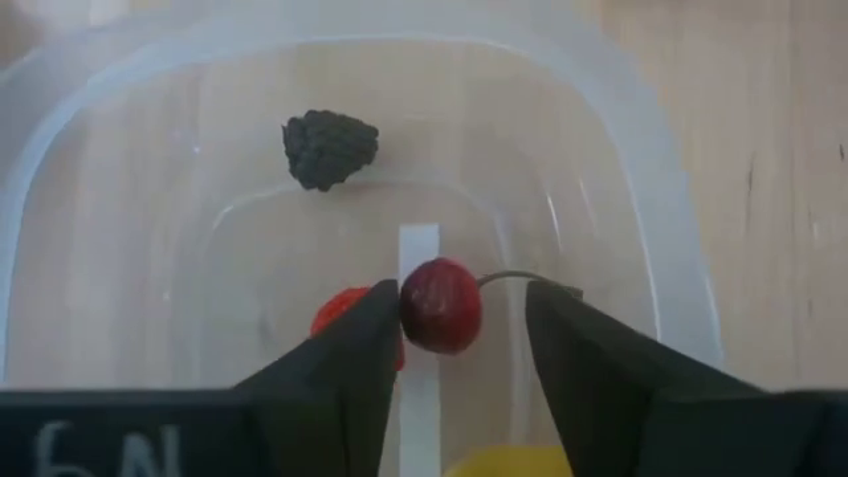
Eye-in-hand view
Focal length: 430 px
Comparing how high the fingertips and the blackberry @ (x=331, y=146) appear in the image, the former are lower.
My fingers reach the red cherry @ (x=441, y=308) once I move 0.6cm left, 0.4cm up and 0.5cm back.
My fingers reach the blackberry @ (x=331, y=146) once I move 3.6cm left, 3.7cm up and 2.7cm forward.
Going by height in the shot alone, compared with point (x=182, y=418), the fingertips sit higher.
